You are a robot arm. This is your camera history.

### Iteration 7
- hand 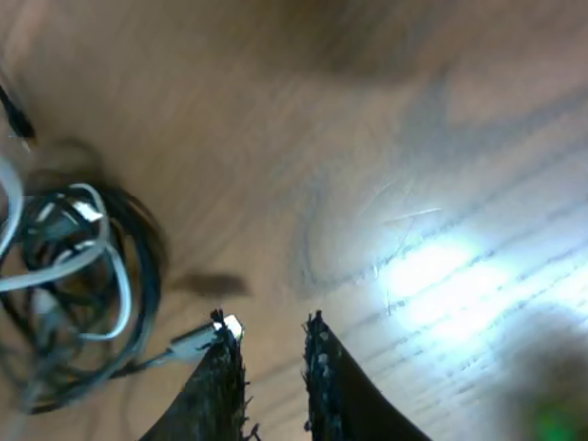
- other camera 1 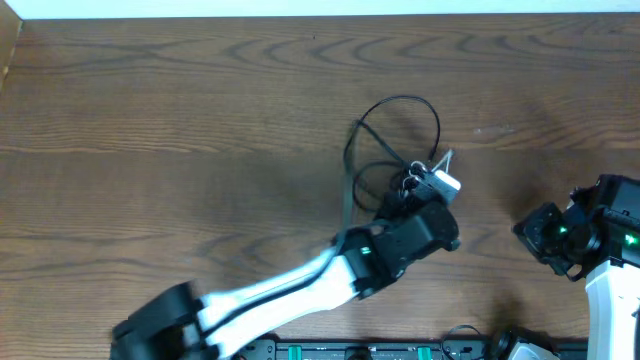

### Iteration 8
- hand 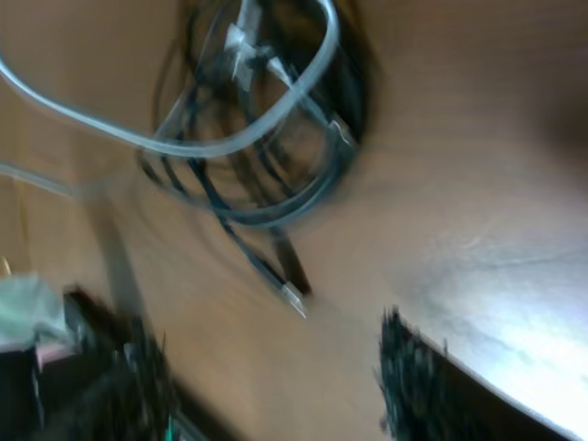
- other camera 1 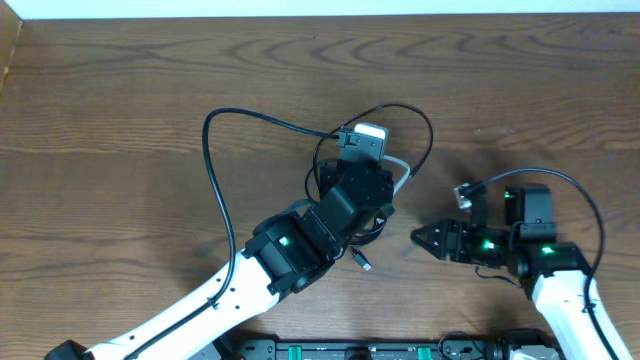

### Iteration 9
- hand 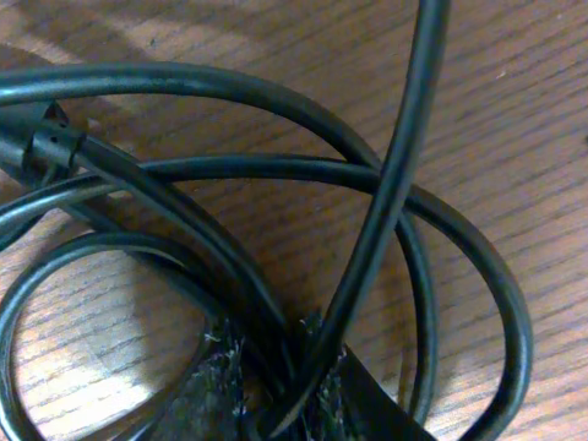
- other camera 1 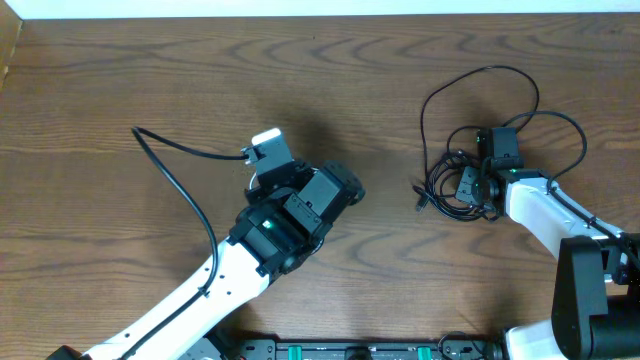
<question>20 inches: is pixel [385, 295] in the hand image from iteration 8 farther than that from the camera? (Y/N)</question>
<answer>N</answer>
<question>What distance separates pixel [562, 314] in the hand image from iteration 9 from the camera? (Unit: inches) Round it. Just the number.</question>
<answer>4</answer>
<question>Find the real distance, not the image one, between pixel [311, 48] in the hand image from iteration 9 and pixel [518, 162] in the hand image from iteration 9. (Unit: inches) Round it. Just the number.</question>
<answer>2</answer>
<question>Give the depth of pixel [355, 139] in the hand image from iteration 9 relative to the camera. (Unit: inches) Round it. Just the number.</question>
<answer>3</answer>
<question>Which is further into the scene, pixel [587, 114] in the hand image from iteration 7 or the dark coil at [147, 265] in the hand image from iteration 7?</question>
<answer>dark coil at [147, 265] in the hand image from iteration 7</answer>
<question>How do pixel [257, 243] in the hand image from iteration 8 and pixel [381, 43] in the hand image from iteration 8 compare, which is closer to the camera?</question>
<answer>pixel [381, 43] in the hand image from iteration 8</answer>
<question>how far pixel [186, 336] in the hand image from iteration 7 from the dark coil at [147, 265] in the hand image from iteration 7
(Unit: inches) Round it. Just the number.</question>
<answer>2</answer>
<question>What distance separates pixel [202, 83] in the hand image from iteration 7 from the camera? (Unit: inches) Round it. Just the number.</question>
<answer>8</answer>
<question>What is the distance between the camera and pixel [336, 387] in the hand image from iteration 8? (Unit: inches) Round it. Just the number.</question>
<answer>9</answer>
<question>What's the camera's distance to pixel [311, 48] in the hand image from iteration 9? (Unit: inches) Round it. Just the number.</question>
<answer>3</answer>
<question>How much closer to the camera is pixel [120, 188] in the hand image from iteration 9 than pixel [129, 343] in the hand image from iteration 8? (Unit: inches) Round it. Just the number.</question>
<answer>14</answer>
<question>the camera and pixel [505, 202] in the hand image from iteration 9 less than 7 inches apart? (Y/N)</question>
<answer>Y</answer>
